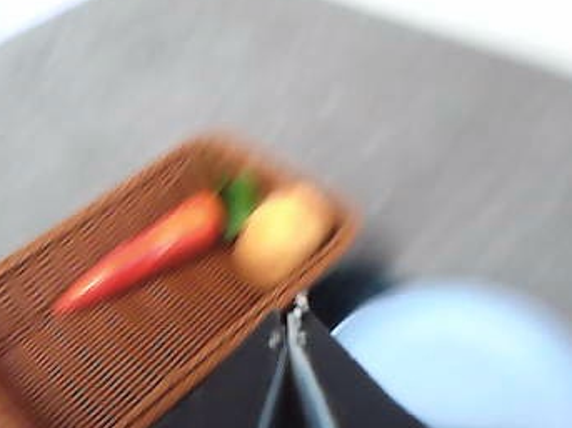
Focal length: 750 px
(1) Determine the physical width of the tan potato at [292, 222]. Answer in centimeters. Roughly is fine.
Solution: 5 centimeters
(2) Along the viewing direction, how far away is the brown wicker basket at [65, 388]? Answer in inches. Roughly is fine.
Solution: 22 inches
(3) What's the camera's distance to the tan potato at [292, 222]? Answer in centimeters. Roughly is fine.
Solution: 54 centimeters
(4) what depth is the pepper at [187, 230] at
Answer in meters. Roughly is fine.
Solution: 0.60 meters
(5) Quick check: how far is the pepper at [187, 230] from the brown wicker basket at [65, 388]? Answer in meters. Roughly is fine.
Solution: 0.15 meters
